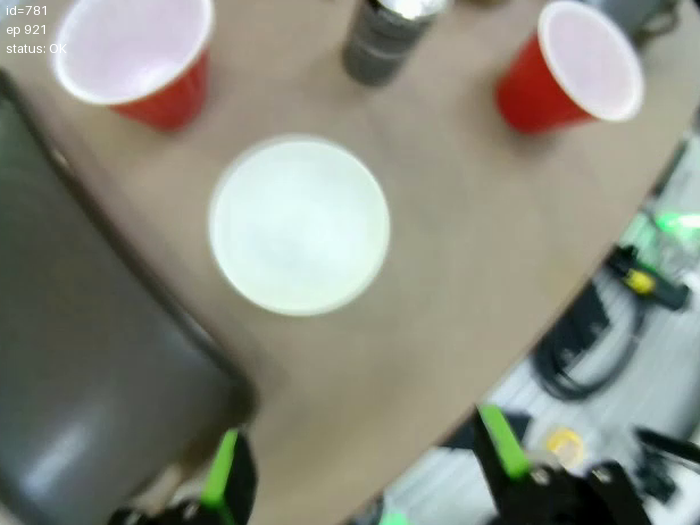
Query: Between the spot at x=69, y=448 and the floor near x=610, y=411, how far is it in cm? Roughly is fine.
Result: 72 cm
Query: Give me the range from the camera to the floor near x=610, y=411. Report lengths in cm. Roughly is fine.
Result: 55 cm
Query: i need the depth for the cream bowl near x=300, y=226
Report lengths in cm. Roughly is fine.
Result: 24 cm
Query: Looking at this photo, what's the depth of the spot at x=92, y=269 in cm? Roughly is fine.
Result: 25 cm
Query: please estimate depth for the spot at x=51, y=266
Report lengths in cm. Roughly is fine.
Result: 25 cm
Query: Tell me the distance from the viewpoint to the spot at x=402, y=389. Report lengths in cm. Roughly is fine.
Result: 30 cm
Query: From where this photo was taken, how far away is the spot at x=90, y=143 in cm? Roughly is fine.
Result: 25 cm
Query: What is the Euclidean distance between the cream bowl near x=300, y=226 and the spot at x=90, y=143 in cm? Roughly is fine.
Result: 17 cm
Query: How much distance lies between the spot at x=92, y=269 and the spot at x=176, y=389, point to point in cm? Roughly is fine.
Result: 11 cm
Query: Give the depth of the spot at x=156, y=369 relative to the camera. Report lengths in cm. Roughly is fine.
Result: 27 cm
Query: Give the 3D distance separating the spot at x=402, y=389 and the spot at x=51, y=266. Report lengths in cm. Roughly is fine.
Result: 28 cm
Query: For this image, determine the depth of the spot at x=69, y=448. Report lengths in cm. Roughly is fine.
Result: 25 cm
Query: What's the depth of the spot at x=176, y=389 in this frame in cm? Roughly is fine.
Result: 27 cm
